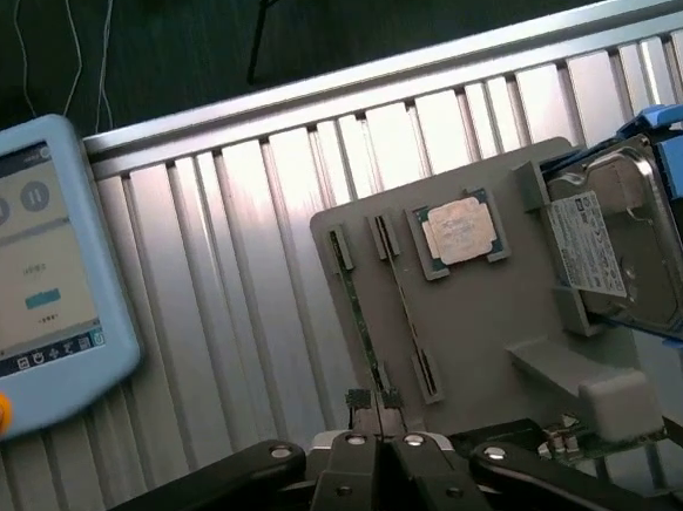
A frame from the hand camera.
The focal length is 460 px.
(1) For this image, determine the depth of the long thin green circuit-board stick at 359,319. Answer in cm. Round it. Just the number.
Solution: 35
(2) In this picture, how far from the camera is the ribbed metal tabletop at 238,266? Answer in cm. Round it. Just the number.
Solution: 37
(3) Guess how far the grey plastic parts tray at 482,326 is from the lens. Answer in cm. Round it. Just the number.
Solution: 35
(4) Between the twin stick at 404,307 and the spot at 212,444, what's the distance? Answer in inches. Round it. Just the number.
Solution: 8
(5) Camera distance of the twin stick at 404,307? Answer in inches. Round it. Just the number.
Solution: 13
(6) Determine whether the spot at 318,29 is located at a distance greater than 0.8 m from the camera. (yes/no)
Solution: Yes
